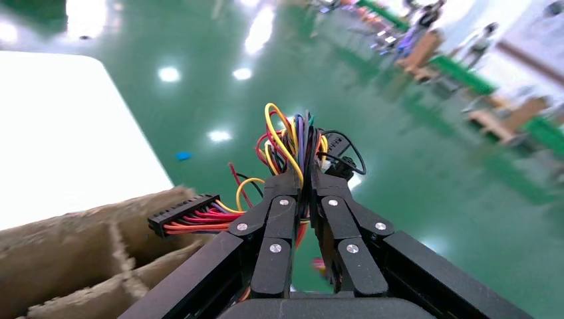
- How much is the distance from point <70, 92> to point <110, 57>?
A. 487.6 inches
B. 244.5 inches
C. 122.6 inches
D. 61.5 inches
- D. 61.5 inches
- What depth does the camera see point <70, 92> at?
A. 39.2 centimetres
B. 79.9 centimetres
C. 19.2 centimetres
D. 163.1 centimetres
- B. 79.9 centimetres
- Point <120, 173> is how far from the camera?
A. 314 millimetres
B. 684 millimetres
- B. 684 millimetres
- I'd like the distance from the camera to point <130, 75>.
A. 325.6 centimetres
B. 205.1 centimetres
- B. 205.1 centimetres
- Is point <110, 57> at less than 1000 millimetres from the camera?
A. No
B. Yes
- A. No
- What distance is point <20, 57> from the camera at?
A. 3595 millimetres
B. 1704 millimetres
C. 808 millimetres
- C. 808 millimetres
